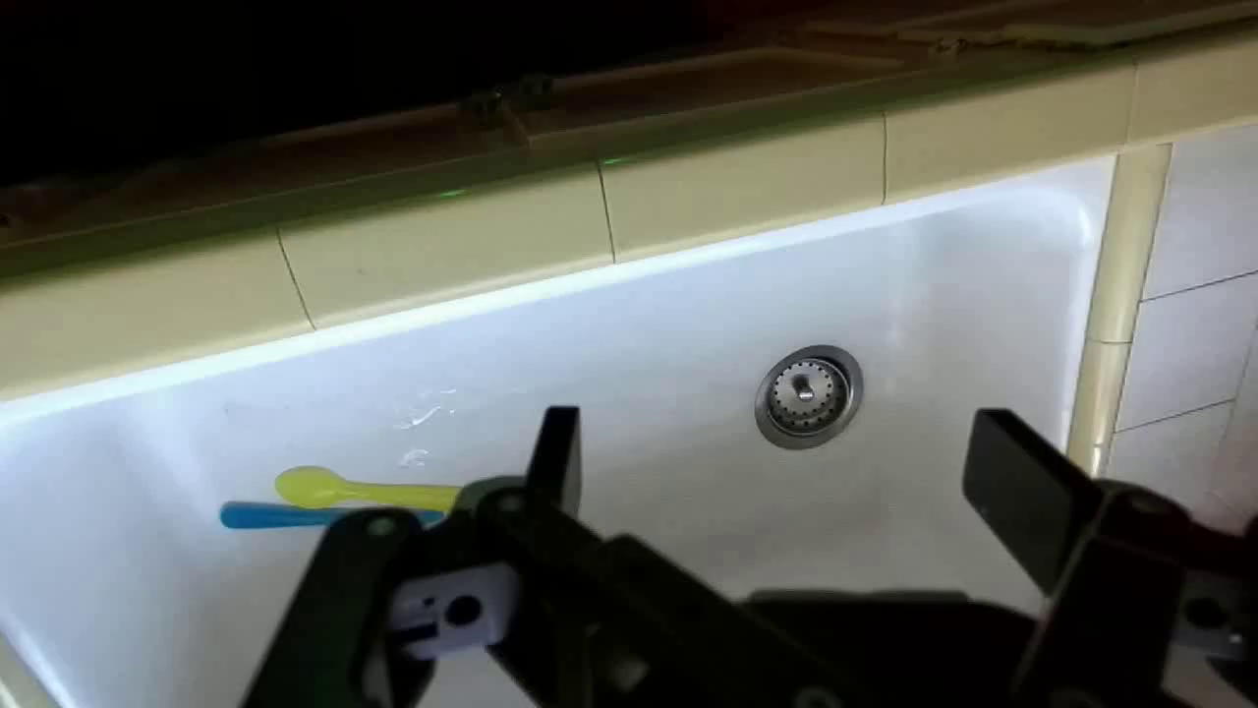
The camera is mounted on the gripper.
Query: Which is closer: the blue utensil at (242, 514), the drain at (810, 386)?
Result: the blue utensil
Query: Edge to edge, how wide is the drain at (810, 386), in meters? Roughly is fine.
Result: ~0.11 m
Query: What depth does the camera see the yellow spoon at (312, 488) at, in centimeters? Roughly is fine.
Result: ~59 cm
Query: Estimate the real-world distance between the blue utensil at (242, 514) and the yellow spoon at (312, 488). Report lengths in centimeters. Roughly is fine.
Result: ~6 cm
